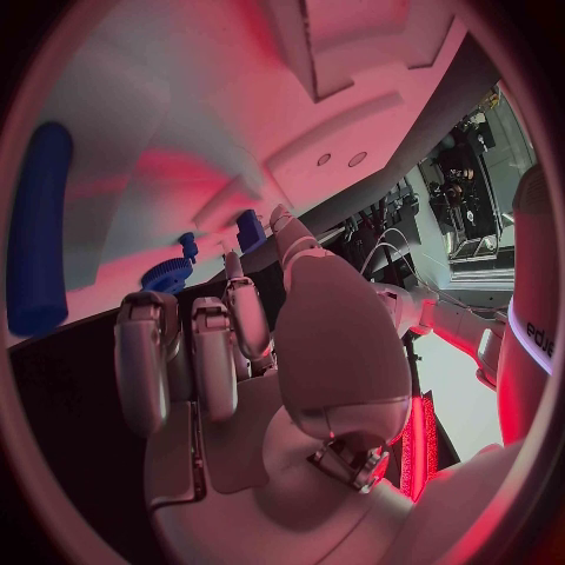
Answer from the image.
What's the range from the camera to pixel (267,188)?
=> 123 mm
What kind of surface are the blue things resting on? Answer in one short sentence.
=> They are on a smooth, pale surface tinted by red light.
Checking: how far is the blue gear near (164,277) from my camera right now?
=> 140 mm
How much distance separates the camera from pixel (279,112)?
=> 62 mm
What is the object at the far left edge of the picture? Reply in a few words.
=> A blue rounded cylinder
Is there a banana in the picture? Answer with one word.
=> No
